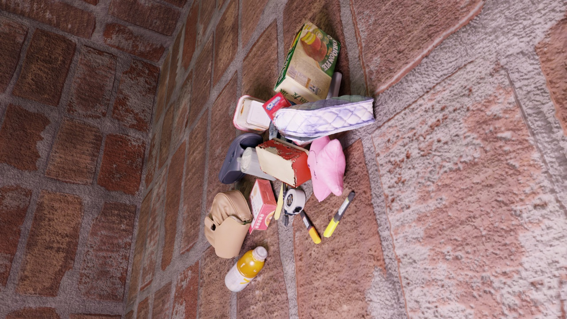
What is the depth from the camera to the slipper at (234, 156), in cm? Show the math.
Edges: (252, 132), (224, 184)
Actual size across the view ≈ 19.6 cm
Apparent size = √((252 − 224)² + (184 − 132)²) = 59 px
Focal length ≈ 410 px
Distance = focal length × actual size / apparent size = 410 × 19.6 / 59 = 136.2 cm
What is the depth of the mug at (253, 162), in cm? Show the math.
Edges: (248, 147), (270, 180)
Actual size across the view ≈ 12.3 cm
Apparent size = √((270 − 248)² + (180 − 147)²) = 40 px
Distance = focal length × actual size / apparent size = 410 × 12.3 / 40 = 126.1 cm
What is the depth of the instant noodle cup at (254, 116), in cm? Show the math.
Edges: (248, 95), (248, 131)
Actual size across the view ≈ 11.7 cm
Apparent size = 131 − 95 = 36 px
Distance = focal length × actual size / apparent size = 410 × 11.7 / 36 = 133.2 cm
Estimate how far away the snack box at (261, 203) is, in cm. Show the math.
Edges: (262, 179), (262, 230)
Actual size across the view ≈ 15.3 cm
Apparent size = 230 − 179 = 51 px
Distance = focal length × actual size / apparent size = 410 × 15.3 / 51 = 123.0 cm
